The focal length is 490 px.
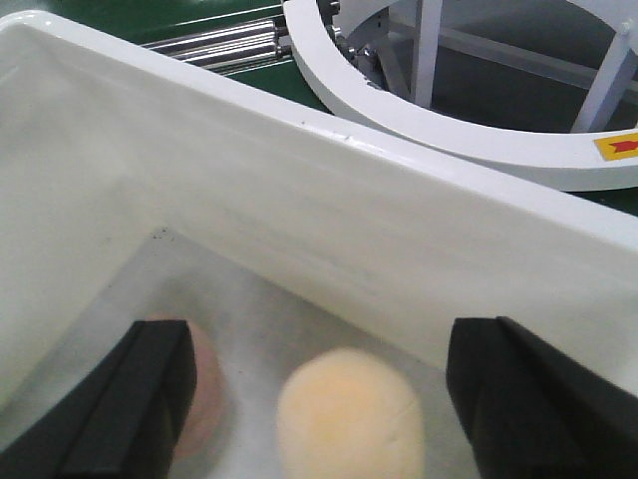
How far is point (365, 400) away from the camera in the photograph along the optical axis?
0.879 feet

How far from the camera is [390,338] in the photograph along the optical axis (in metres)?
0.356

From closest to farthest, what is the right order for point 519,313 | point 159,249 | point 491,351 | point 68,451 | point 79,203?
point 68,451
point 491,351
point 519,313
point 79,203
point 159,249

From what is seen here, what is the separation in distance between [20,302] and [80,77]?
164mm

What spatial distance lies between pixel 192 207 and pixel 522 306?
0.241 metres

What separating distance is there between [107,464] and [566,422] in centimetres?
6.7

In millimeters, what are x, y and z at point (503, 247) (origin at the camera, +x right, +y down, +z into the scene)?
(69, 9, 184)

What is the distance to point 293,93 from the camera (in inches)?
21.31

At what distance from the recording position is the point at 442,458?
31.5 centimetres

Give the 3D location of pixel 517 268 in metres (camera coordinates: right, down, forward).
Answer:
(0.076, 0.017, 0.189)

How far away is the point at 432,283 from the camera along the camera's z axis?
244 mm

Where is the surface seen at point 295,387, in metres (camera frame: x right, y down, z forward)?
(-0.013, 0.096, 0.289)

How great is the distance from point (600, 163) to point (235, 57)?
426 mm

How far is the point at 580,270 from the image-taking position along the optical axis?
169 mm

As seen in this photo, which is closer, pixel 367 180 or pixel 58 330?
pixel 367 180

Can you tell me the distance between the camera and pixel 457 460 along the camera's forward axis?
31.3 cm

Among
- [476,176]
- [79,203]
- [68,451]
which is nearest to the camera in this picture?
[68,451]

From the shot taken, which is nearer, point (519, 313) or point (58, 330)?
point (519, 313)

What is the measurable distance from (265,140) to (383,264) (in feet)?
0.303

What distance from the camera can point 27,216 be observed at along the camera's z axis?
0.312m

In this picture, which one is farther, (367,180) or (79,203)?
(79,203)

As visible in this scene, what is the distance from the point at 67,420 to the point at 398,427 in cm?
21.9

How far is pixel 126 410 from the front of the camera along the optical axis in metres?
0.079
